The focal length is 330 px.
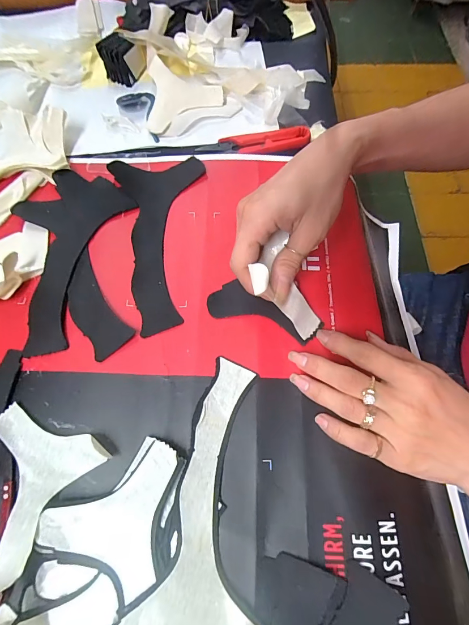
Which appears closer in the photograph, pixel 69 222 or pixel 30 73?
pixel 69 222

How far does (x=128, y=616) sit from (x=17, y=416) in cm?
14.9

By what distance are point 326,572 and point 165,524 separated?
0.107 meters

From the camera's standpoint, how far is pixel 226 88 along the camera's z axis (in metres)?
0.368

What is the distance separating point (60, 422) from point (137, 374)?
0.064 metres

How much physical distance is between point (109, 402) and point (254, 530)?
5.44 inches

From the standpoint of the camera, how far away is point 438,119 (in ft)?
0.885

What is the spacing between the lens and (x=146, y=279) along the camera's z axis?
0.957 feet

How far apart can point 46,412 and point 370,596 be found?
25.0 cm

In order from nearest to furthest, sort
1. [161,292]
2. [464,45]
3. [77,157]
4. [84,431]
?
1. [84,431]
2. [161,292]
3. [77,157]
4. [464,45]

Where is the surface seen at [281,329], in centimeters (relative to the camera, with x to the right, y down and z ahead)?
(3.9, 1.4, 27.2)

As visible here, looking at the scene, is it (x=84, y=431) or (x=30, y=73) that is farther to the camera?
(x=30, y=73)

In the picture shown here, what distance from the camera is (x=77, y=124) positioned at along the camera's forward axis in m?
0.360

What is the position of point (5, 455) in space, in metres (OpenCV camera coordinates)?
(-0.163, 0.102, 0.232)

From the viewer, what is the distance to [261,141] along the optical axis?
344 mm

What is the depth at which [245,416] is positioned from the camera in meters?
0.245

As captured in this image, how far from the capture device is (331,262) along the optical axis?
0.293 m

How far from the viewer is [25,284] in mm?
288

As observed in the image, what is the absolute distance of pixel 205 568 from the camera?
0.673 feet

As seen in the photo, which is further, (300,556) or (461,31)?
(461,31)

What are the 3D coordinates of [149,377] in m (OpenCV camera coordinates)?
(-0.067, 0.052, 0.259)

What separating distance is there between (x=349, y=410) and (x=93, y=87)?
454 mm

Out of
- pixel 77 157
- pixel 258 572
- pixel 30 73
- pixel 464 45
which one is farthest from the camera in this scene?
pixel 464 45
